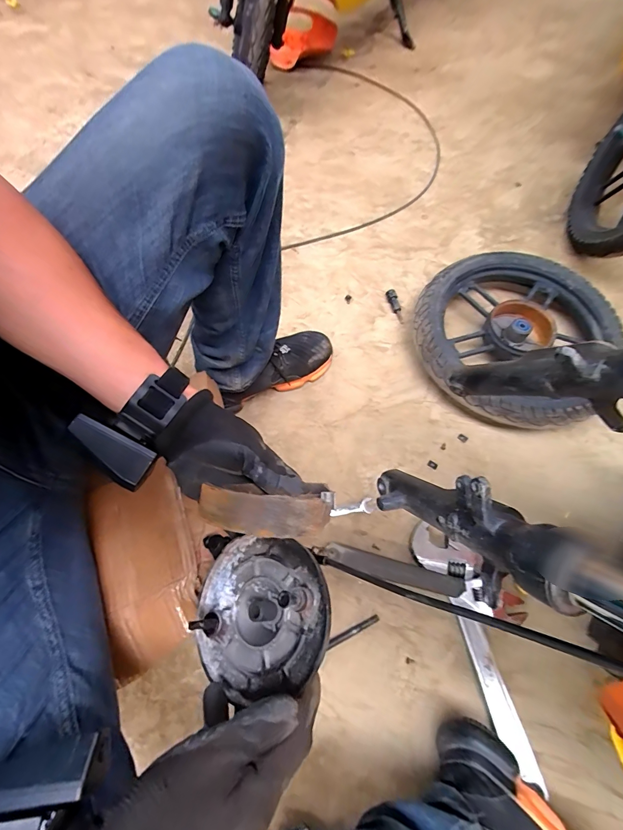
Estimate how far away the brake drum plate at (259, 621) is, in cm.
30.5
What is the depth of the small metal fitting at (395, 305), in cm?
77.0
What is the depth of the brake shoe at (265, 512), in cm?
24.0
